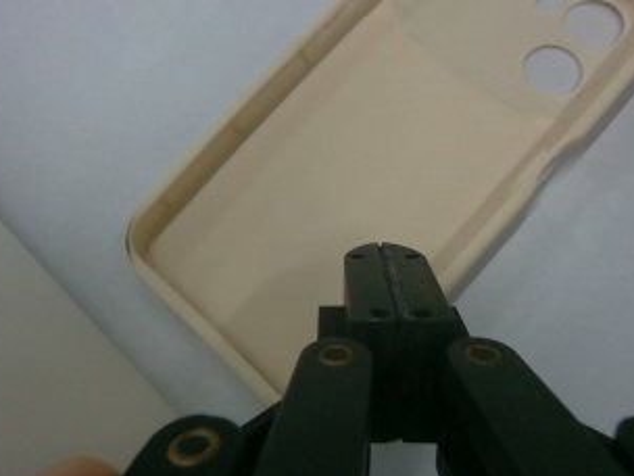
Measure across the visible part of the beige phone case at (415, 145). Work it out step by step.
Actual size: about 8.6 cm
Edge pixels: (305, 38), (501, 228)
Size in the image = sqrt((501 - 305)^2 + (228 - 38)^2) = 273 px
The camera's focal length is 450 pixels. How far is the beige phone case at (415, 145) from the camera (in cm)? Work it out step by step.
Distance from the camera = focal length * actual size / size in the image = 450 * 8.6 / 273 = 14.2 cm
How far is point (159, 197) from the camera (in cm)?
13.6
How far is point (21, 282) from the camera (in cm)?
13.8
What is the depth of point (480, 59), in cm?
14.4
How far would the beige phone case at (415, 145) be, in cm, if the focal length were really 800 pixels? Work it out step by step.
Distance from the camera = focal length * actual size / size in the image = 800 * 8.6 / 273 = 25.2 cm
